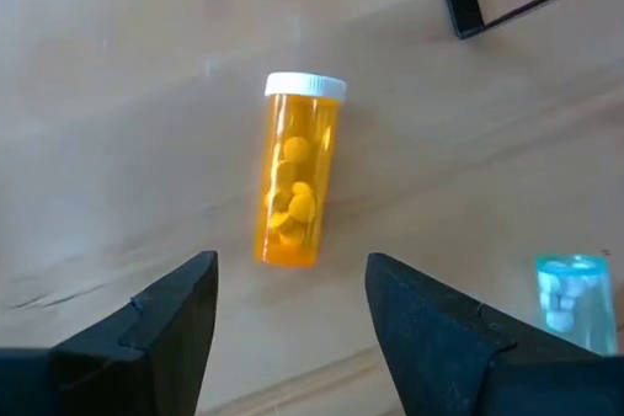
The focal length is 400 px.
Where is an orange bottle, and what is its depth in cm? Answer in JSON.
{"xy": [297, 171], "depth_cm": 14.1}
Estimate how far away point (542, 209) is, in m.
0.162
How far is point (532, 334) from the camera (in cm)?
6.4
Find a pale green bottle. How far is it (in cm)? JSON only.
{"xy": [575, 297], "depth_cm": 15.6}
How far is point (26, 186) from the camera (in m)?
0.147
